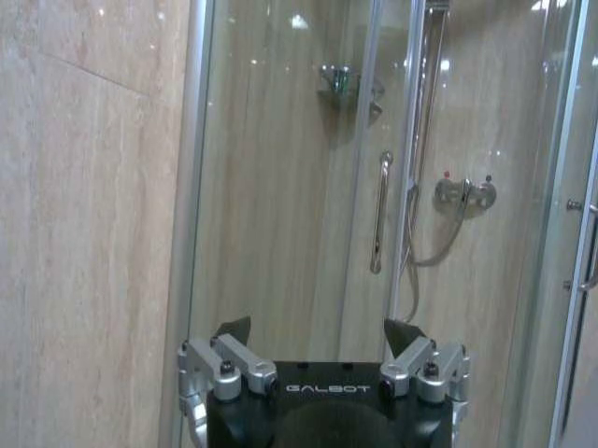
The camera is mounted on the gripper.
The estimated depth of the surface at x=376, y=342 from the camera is 21 in.
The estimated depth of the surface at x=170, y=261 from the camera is 25 in.
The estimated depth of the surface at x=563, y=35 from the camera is 41 in.
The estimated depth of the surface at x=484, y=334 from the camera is 46 in.
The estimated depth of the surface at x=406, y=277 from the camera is 51 in.
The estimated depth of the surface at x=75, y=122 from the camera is 18 in.
